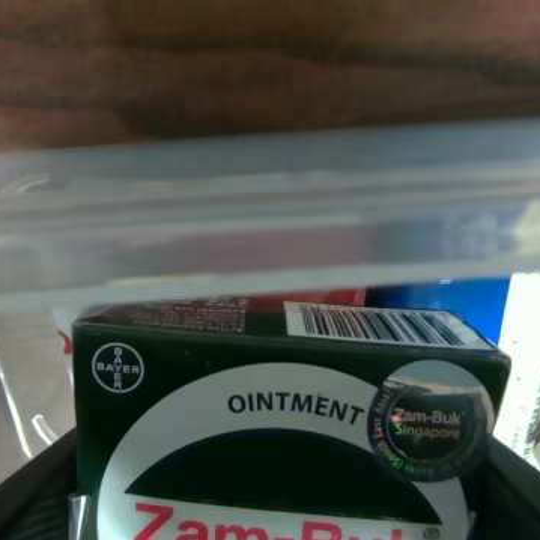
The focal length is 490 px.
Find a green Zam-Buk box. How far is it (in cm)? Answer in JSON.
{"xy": [285, 420], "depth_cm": 7.0}
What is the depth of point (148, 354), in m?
0.068
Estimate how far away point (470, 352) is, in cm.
6.9
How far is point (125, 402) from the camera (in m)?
0.070
